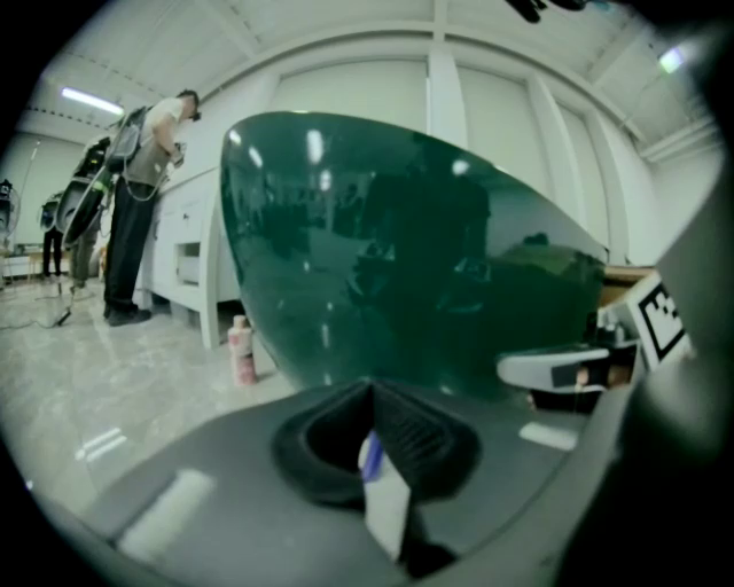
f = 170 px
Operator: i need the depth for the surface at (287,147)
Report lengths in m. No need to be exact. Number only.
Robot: 0.18
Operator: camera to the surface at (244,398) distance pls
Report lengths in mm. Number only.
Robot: 375
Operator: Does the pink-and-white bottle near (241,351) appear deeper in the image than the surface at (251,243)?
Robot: Yes.
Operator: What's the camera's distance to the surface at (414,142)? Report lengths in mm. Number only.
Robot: 172
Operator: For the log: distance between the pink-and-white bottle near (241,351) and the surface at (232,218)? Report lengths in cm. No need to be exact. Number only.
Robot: 36
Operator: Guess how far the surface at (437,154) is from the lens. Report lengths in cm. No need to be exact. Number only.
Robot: 17
